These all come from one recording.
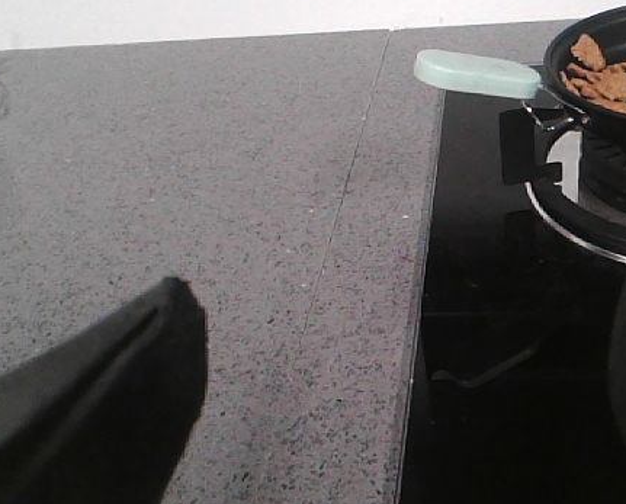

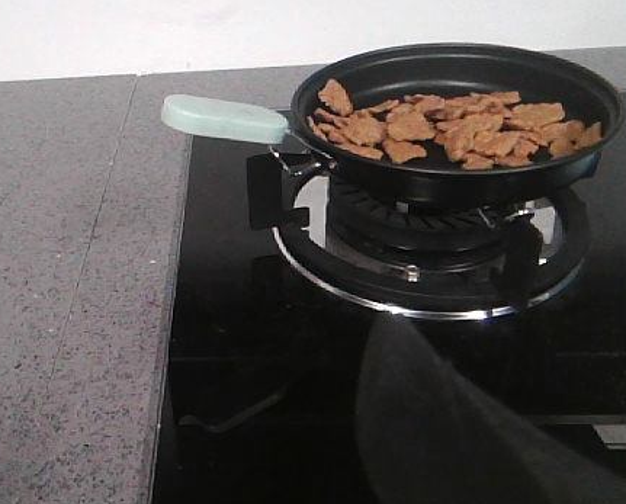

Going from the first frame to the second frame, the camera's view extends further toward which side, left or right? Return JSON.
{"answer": "right"}

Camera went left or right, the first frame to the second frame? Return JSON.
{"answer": "right"}

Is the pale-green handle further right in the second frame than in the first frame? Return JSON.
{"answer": "no"}

